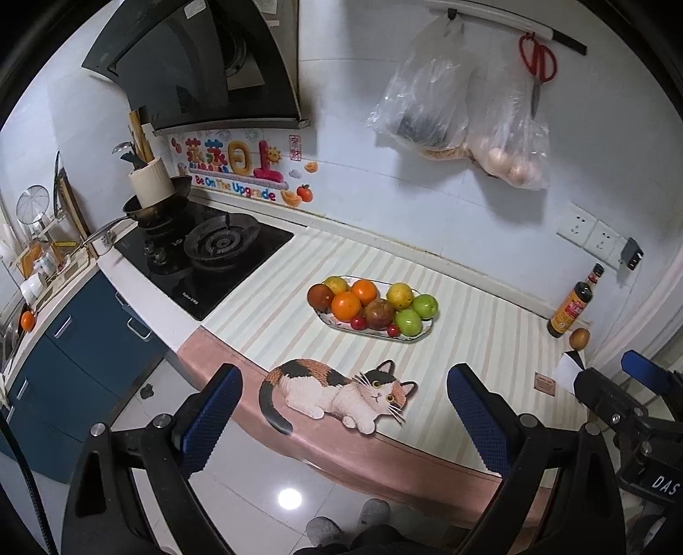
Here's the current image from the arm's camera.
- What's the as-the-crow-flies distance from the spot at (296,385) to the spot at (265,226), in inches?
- 21.9 in
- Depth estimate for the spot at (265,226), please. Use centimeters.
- 83.1 cm
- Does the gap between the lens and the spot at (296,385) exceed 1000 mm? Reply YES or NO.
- NO
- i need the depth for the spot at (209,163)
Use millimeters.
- 874 mm
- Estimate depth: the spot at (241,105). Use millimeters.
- 534 mm
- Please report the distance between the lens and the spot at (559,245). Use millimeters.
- 478 mm
